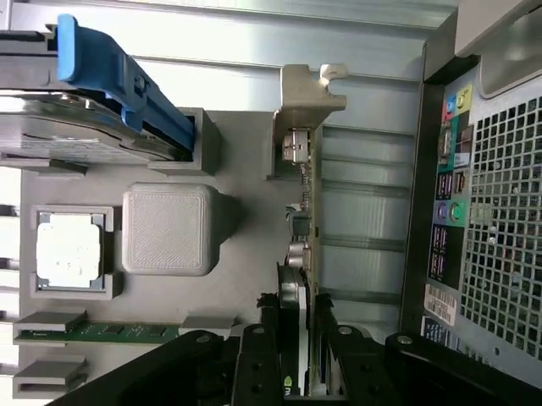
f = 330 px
Let me know the depth of the spot at x=27, y=21.
1) 20.1 in
2) 9.8 in
2) 9.8 in

the depth at the spot at x=301, y=304?
1) 15.2 in
2) 5.4 in
3) 9.0 in
2) 5.4 in

Which is closer to where the photo was taken from, the spot at x=491, y=244 or the spot at x=339, y=339?
1) the spot at x=491, y=244
2) the spot at x=339, y=339
2) the spot at x=339, y=339

Tell me how far into the scene the spot at x=79, y=229 sits, measured from the camera.
1) 15.1 in
2) 8.9 in
3) 5.3 in
2) 8.9 in

Tell me how far into the scene the spot at x=301, y=320 sits, measured from the camera.
1) 15.2 in
2) 5.3 in
3) 3.2 in
4) 9.0 in
2) 5.3 in

depth from camera for the spot at x=525, y=342
1) 20.5 in
2) 2.9 in
3) 10.6 in
4) 5.5 in
4) 5.5 in

